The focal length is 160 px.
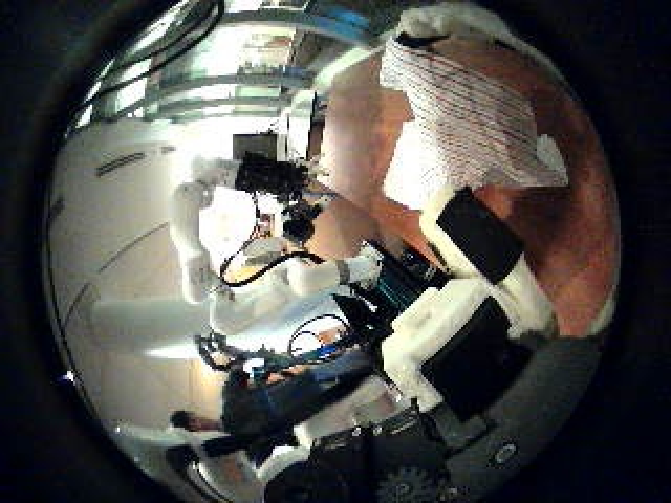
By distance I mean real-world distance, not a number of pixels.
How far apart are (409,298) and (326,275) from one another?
0.29 meters

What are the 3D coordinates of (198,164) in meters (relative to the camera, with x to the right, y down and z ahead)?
(-0.282, -0.178, 0.249)

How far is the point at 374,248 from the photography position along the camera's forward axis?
0.59 m

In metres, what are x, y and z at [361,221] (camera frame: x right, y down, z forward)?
(0.348, -0.290, 1.701)

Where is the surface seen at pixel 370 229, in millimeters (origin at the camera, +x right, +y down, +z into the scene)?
(415, -186, 1601)

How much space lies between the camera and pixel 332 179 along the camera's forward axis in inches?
28.19

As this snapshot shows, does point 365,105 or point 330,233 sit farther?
point 330,233

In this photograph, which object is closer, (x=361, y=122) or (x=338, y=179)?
(x=361, y=122)

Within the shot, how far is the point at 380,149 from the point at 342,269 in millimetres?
409

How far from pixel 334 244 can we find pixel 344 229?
15.58 inches

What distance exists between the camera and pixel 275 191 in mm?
310

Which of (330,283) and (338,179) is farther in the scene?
(338,179)

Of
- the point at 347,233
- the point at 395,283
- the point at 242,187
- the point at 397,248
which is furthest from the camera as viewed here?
the point at 347,233

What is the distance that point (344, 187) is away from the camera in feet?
2.07

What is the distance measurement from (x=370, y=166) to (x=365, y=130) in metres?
0.14

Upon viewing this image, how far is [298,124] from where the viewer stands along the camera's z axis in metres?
1.09

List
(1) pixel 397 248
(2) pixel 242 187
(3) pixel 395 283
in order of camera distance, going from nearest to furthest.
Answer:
(2) pixel 242 187, (3) pixel 395 283, (1) pixel 397 248

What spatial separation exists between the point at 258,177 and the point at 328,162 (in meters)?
0.55

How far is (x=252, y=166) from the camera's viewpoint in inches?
10.60

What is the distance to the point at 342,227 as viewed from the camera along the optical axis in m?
2.08

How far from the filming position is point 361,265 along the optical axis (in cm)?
57.7

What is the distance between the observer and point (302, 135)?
1.03 metres

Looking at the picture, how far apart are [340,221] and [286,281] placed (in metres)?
1.69
